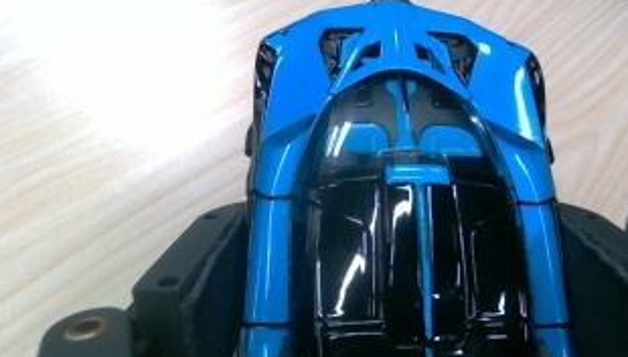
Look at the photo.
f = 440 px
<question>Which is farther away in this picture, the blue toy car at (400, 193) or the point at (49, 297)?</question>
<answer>point at (49, 297)</answer>
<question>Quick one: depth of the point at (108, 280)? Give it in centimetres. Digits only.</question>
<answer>20.1</answer>
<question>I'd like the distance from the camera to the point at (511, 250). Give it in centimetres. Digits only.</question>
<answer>7.6</answer>
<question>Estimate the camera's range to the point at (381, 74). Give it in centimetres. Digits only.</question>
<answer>9.0</answer>
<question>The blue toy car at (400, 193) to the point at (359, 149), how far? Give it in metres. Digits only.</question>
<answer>0.012</answer>
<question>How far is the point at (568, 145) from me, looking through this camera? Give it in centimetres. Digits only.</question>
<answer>26.0</answer>
